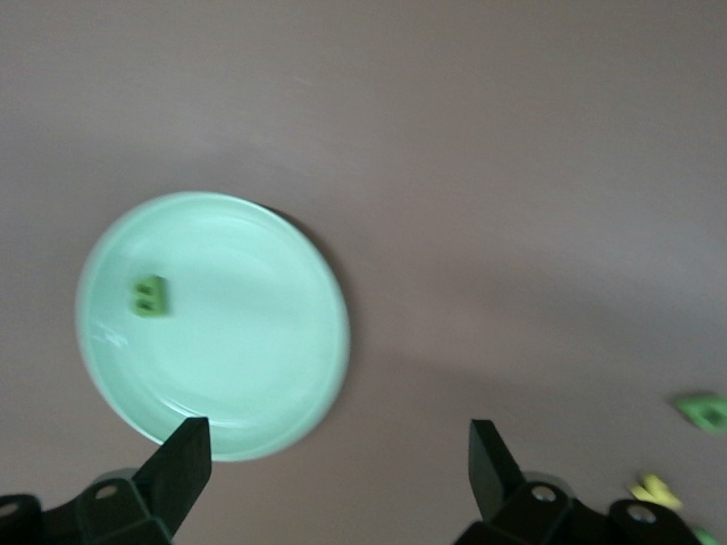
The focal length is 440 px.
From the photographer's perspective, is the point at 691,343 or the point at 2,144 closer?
the point at 691,343

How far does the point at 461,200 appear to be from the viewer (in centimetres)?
31.5

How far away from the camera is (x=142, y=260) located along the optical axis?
1.104 ft

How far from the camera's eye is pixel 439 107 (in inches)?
12.12

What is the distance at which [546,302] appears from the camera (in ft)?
1.051

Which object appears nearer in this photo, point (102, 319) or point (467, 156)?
point (467, 156)

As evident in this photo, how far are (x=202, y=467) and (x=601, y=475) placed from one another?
1.035ft

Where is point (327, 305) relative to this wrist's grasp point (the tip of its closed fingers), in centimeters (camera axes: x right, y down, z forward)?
(-1.8, -4.2, 14.9)

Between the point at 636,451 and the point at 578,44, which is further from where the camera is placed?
the point at 636,451

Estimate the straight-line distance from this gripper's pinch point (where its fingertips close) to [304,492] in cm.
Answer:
22.8

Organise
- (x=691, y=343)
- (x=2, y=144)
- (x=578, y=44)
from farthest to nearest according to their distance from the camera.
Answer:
(x=2, y=144), (x=691, y=343), (x=578, y=44)

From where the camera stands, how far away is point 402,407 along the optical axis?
341 mm

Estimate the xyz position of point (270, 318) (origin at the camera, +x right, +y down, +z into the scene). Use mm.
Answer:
(-73, 31, 336)

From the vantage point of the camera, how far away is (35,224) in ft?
1.130

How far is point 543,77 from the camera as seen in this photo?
0.299 m

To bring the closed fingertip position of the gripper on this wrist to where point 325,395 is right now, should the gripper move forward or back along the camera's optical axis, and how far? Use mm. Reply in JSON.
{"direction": "forward", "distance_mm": 151}

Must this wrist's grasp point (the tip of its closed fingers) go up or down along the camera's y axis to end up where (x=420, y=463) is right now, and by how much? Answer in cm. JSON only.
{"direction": "down", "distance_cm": 8.5}

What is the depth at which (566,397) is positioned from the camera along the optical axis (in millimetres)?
329

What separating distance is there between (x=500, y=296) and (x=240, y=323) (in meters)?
0.197

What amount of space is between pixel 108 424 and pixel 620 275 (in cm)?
41.9

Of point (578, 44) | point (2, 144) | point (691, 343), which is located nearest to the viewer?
point (578, 44)

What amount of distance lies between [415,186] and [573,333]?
15.8 cm

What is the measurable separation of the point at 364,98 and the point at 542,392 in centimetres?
25.3

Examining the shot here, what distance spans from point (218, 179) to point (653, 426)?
14.73 inches

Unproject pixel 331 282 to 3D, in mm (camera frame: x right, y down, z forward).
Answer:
(-25, 3, 303)

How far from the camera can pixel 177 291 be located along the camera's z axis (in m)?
0.339

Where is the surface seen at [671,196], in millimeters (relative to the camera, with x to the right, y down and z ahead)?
(212, -56, 303)
